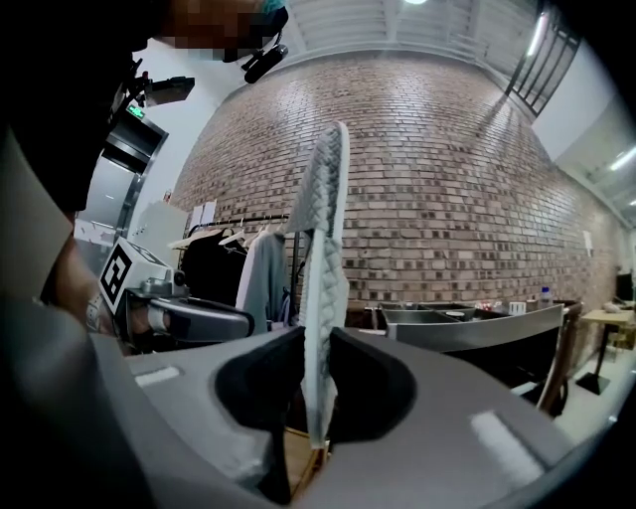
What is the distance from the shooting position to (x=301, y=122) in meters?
1.224

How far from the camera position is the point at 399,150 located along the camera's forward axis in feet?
2.975

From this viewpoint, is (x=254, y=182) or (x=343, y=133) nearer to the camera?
(x=343, y=133)

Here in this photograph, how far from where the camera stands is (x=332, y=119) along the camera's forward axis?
3.704 feet

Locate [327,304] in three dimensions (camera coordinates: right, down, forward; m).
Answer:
(0.005, 0.032, 0.094)

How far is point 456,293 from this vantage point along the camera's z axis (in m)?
0.676

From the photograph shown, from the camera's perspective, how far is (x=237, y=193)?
1.243 metres

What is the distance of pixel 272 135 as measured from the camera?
1288 mm

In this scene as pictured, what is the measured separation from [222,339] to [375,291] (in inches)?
31.84

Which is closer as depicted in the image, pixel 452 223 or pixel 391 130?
pixel 452 223

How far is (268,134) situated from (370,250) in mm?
1578

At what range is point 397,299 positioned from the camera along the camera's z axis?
30.12 inches

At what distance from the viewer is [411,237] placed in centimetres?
80.1

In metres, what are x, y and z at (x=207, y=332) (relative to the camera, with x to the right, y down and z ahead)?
(-0.103, 0.071, 0.109)

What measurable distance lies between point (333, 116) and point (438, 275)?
158.9cm

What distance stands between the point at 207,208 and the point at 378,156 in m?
1.668

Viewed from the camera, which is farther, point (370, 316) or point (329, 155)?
point (370, 316)

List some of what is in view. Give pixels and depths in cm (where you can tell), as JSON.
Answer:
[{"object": "brick wall", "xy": [447, 179], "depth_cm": 78.4}, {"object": "cart", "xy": [467, 323]}, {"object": "slipper", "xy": [325, 239], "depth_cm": 10.2}]
